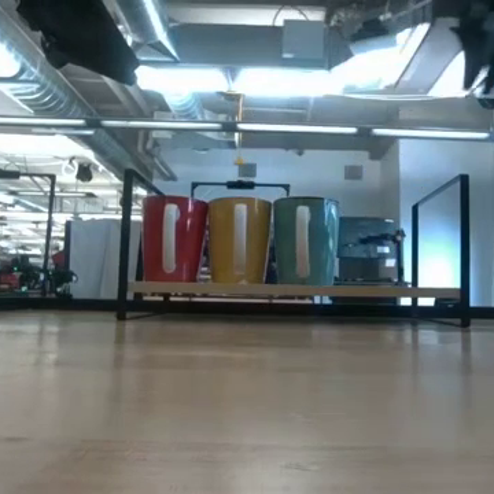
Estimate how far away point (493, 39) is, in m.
0.52
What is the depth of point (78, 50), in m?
0.40
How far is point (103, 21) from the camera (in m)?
0.36
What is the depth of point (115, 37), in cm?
37.1
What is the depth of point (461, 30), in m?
0.55
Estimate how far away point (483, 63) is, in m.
0.54
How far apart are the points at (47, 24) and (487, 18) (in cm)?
44.5
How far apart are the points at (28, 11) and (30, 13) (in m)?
0.005
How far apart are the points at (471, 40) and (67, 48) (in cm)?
45.4
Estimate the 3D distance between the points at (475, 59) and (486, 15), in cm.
5.9
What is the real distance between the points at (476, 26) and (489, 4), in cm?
2.9
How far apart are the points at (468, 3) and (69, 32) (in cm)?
40.0
